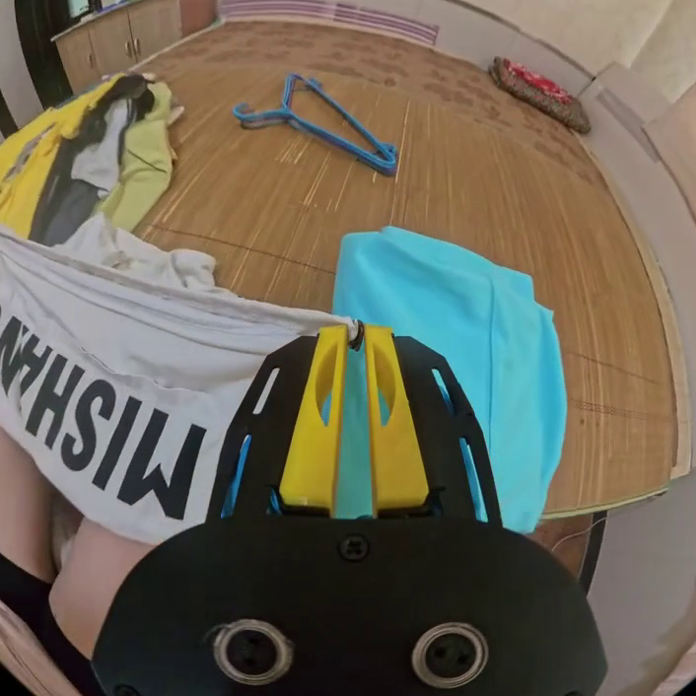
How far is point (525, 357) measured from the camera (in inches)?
9.12

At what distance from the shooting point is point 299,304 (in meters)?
0.325

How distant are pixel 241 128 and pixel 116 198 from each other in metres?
0.276

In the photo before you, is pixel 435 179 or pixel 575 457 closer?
pixel 575 457

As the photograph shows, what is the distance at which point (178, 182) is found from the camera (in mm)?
351

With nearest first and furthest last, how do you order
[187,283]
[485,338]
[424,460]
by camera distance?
1. [424,460]
2. [485,338]
3. [187,283]

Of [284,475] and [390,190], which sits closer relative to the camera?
[284,475]

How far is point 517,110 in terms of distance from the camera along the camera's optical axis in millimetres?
720

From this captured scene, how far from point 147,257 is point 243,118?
34.0cm

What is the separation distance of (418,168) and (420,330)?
42.8 centimetres

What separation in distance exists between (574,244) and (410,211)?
0.427m

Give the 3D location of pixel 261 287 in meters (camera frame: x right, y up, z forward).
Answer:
(-0.107, 0.074, 0.325)

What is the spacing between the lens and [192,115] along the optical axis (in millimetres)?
415

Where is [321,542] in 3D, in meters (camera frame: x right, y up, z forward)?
(-0.005, -0.039, 0.047)

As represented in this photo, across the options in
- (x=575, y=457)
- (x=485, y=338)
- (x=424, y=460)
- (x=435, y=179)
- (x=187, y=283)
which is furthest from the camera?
(x=435, y=179)

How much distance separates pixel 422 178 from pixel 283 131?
0.289 meters

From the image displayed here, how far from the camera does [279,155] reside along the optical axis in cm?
40.5

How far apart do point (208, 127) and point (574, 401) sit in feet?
2.788

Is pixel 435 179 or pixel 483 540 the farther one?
pixel 435 179

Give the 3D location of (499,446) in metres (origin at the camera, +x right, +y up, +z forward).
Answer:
(0.129, -0.085, 0.208)

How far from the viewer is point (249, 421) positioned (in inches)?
3.02

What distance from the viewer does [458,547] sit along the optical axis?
0.045 meters

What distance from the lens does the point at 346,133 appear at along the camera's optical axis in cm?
45.1
